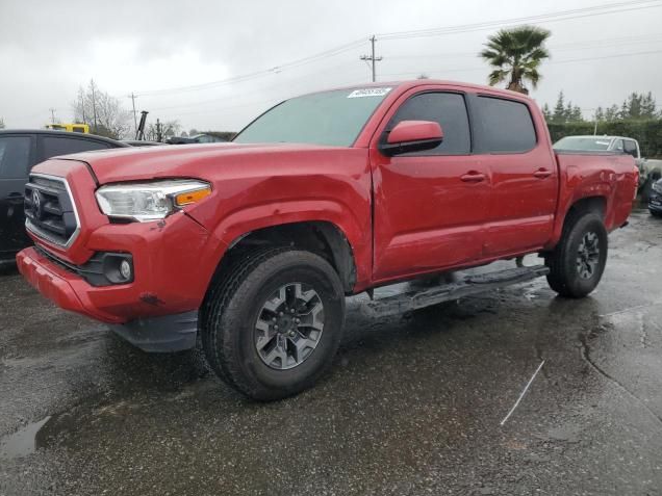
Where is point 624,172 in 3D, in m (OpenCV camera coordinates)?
(2.97, -0.77, 5.28)

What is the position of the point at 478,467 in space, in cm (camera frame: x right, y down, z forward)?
(67, 100, 236)

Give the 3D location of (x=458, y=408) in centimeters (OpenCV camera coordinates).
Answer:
(71, 90, 291)

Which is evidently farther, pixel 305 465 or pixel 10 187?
pixel 10 187

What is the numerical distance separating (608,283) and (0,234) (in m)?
6.66

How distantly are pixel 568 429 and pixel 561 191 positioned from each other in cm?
251

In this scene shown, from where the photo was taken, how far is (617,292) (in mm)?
5411

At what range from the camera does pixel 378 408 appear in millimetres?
2903

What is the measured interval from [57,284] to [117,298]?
0.41 metres

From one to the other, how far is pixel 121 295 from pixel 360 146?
1614mm

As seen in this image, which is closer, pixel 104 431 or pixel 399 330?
pixel 104 431

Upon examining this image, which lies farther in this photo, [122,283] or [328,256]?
[328,256]

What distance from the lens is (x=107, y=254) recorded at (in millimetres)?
2502

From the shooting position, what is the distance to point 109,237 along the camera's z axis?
247cm

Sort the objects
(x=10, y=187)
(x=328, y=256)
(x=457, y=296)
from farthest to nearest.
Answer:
(x=10, y=187) > (x=457, y=296) > (x=328, y=256)

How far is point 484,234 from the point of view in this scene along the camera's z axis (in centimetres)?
394

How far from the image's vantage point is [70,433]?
2639 millimetres

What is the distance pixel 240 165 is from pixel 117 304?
91cm

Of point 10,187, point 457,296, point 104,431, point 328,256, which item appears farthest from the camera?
point 10,187

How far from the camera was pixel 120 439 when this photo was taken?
2.58 meters

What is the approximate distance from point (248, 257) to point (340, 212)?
23.5 inches

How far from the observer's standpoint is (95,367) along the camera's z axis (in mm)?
3415

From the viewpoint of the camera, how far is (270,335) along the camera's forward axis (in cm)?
289
